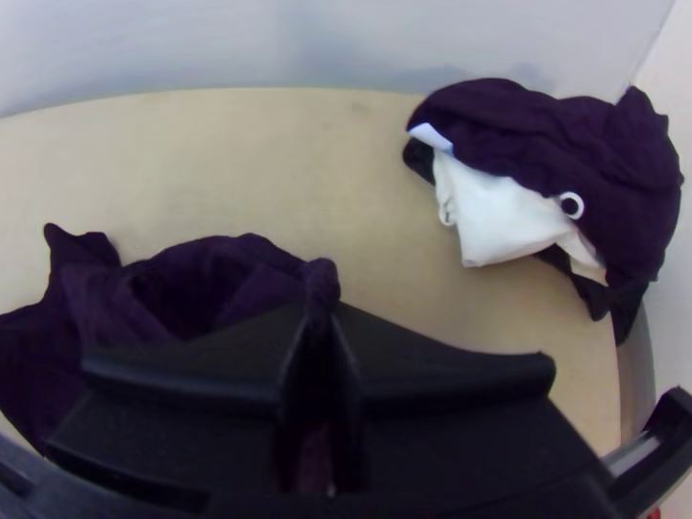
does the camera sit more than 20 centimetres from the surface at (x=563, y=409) yes
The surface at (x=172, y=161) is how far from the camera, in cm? Its depth is about 33.9 centimetres.
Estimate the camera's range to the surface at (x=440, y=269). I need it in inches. That's 12.6 inches.
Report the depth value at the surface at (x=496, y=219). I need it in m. 0.263 metres.
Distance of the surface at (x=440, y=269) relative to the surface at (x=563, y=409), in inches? Estimated: 8.4 inches.
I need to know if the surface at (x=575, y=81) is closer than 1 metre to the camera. yes
